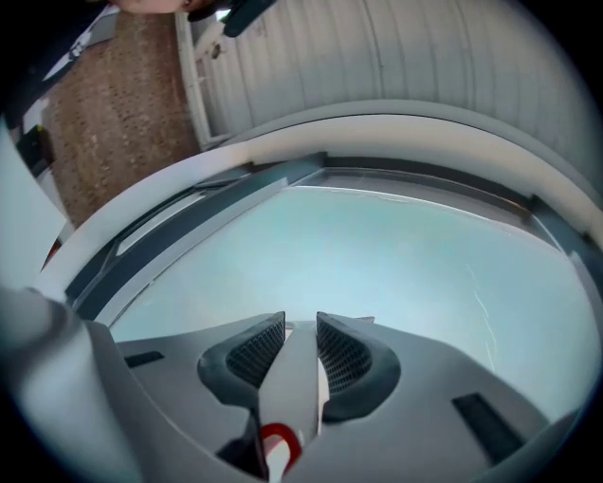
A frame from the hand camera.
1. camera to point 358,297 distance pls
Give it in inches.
8.6in
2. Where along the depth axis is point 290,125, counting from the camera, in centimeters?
110.4cm
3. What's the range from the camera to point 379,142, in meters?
0.773m
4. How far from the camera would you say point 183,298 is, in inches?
10.5in
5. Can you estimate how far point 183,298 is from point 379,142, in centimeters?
123.5cm
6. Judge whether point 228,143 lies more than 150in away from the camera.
no
